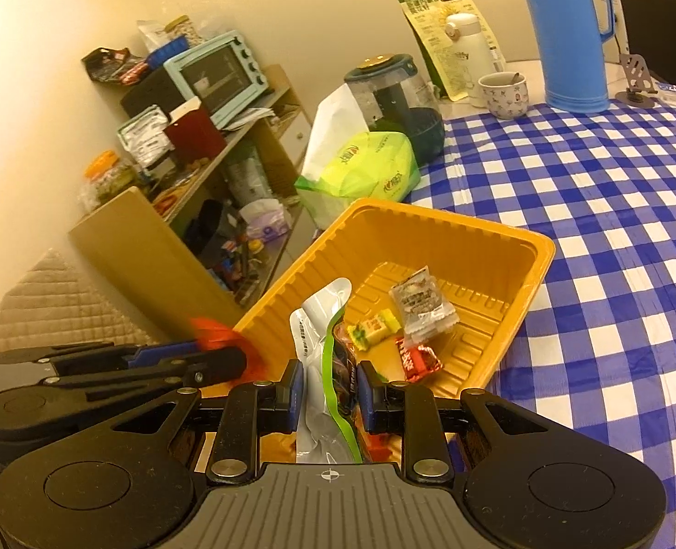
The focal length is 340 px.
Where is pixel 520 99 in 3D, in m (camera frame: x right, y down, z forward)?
(0.300, -0.289, 0.454)

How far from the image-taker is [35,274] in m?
0.582

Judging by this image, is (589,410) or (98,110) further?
(98,110)

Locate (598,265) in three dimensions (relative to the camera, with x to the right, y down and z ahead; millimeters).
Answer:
(247, -11, 259)

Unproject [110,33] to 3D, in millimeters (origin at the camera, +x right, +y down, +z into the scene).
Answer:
(-841, -920, 839)

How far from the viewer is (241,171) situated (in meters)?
1.154

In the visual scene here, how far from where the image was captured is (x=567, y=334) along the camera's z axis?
235 millimetres

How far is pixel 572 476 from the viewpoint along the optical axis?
0.046 meters

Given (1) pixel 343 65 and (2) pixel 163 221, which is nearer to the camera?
(2) pixel 163 221

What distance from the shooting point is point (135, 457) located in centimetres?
5.2

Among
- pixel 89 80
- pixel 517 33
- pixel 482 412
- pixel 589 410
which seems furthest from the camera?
pixel 517 33

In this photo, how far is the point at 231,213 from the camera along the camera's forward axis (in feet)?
3.847

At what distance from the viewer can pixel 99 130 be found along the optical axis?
85.3cm

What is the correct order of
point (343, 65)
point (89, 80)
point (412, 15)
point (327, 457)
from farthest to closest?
point (343, 65), point (89, 80), point (412, 15), point (327, 457)

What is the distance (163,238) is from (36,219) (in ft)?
1.450

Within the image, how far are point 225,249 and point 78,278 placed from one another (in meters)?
0.449

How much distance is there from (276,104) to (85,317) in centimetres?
101.5

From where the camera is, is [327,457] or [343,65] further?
[343,65]

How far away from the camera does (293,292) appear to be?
32.7 cm

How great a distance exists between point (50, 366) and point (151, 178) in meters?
0.900

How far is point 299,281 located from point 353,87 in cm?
27.5

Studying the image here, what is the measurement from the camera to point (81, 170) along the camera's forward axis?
796mm

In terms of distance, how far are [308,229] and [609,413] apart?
1.118 metres
